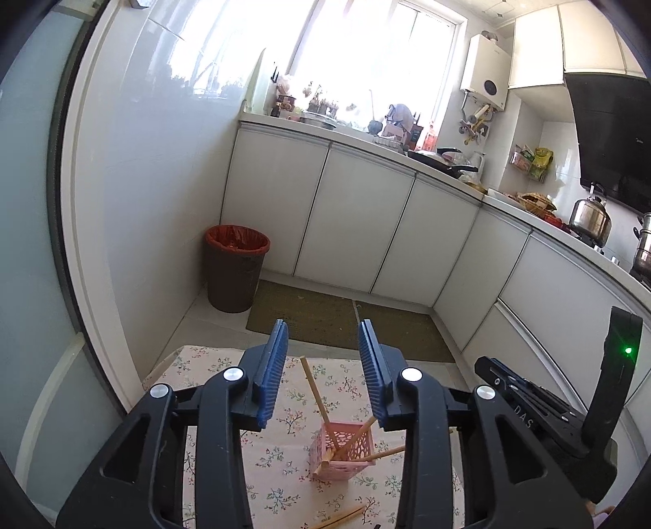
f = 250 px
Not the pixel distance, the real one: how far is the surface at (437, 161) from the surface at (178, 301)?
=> 1316 millimeters
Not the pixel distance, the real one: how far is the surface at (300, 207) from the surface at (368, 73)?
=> 1156 millimeters
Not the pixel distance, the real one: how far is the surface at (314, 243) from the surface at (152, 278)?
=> 730 millimeters
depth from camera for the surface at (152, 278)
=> 565 millimeters
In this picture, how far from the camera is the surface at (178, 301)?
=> 778 millimeters
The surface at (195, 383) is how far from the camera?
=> 391 millimeters
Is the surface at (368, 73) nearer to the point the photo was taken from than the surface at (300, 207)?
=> No
